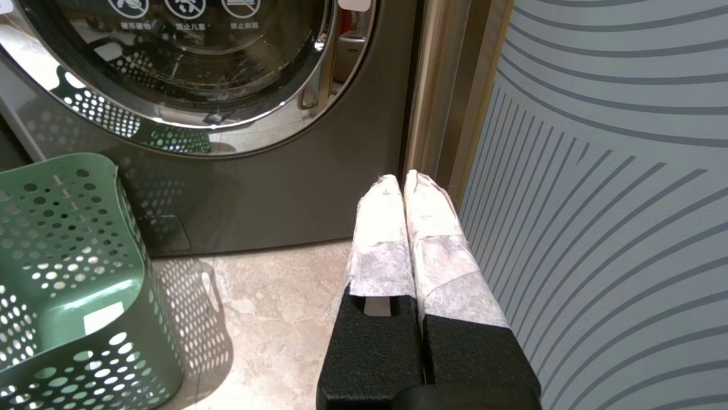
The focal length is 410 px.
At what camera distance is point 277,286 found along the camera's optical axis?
859mm

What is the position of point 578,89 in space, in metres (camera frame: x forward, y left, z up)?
(0.229, -0.121, 0.065)

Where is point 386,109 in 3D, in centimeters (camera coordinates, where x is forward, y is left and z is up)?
(71.6, -4.0, 16.6)

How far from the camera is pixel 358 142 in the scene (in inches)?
29.53

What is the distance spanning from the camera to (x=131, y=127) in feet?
2.138

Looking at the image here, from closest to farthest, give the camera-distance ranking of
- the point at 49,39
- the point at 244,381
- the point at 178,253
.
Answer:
the point at 49,39, the point at 244,381, the point at 178,253

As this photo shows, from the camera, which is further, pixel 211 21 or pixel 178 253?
pixel 178 253

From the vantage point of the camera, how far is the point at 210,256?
2.944 feet

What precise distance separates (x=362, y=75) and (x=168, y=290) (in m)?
0.582

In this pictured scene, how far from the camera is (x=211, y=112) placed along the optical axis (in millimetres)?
656

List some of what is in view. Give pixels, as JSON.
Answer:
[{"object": "striped panel", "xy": [628, 196]}]

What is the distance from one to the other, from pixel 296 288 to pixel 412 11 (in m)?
0.564

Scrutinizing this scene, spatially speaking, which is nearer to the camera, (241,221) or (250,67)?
(250,67)

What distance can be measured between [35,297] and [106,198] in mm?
238

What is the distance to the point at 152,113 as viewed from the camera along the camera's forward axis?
25.13 inches

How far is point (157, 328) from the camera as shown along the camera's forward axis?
581 millimetres

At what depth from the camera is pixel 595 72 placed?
21.7 cm

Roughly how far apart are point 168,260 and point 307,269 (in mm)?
301
